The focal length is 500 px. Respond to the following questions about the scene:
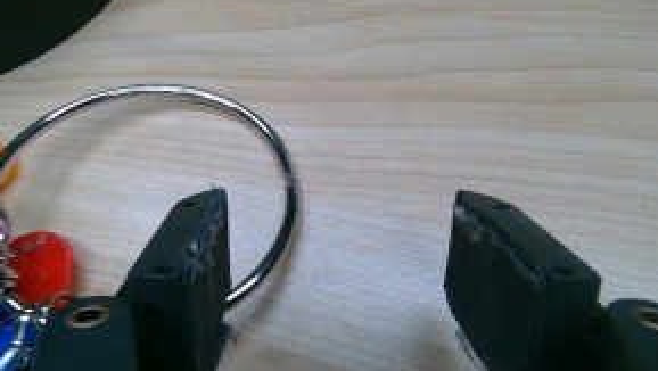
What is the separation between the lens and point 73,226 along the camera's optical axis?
13.7 centimetres

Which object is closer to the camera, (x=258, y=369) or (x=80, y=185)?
(x=258, y=369)

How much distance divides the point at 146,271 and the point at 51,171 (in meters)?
0.10

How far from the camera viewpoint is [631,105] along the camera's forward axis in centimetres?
15.3

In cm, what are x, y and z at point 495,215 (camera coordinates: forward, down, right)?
(8.9, 0.5, 2.9)

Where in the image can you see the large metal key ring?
[158,94]

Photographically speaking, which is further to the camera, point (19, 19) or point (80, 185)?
point (19, 19)

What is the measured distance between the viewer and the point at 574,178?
139 mm

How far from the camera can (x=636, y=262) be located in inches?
4.87

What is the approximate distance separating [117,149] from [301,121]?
0.193ft

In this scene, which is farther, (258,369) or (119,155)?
(119,155)

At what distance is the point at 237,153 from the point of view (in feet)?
0.49

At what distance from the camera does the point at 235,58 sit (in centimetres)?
17.4

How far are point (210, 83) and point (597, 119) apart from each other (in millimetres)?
121

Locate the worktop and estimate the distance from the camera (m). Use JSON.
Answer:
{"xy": [524, 76], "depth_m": 0.162}

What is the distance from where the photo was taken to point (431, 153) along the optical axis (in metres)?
0.15

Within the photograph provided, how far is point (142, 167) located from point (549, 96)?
0.13 m

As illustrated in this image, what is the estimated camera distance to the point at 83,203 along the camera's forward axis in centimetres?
14.1

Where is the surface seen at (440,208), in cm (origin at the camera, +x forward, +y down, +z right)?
(13.5, 0.6, 3.0)
